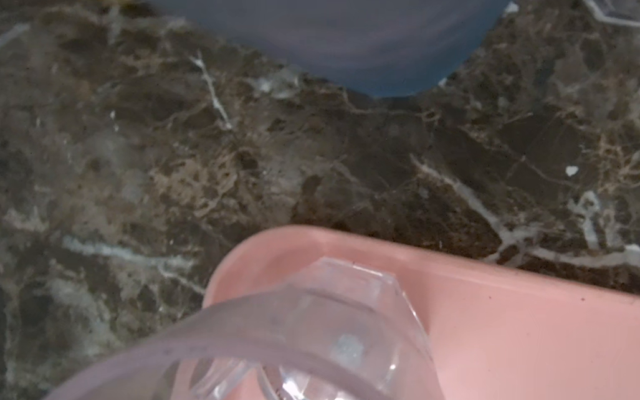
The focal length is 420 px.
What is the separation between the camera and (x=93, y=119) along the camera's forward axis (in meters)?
0.174

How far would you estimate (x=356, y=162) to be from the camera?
0.152 m

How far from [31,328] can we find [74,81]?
8.9cm

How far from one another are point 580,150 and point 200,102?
13.4 centimetres

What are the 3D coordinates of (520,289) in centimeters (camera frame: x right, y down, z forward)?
(7.2, 3.0, 13.7)

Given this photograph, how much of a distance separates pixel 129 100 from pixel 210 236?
51 millimetres

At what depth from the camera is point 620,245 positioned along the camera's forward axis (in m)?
0.131

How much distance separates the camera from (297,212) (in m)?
0.160

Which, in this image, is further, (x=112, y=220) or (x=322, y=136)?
(x=112, y=220)

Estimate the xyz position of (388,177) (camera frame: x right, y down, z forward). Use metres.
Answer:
(0.025, -0.007, 0.150)

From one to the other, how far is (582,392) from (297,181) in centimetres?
13.0

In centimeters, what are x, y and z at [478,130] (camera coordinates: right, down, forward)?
(5.6, -2.3, 14.1)

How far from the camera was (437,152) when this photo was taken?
0.145m

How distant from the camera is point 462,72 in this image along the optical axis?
0.140 m

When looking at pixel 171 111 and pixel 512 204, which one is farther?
pixel 171 111

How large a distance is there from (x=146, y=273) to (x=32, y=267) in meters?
0.042

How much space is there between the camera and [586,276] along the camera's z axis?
0.443 feet

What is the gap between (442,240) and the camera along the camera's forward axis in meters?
0.147

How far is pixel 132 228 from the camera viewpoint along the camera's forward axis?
0.175 meters

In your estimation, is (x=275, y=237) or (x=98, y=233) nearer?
(x=275, y=237)

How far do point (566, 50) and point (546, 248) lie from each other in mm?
65
